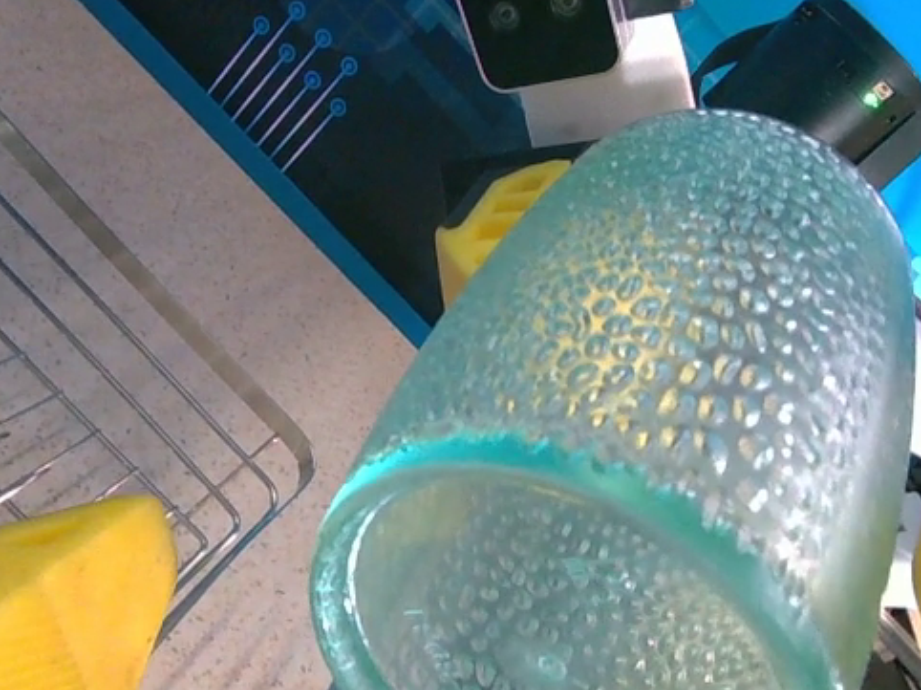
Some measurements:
Right now, the dimpled teal cup at (616, 509) is 3cm from the gripper tips.
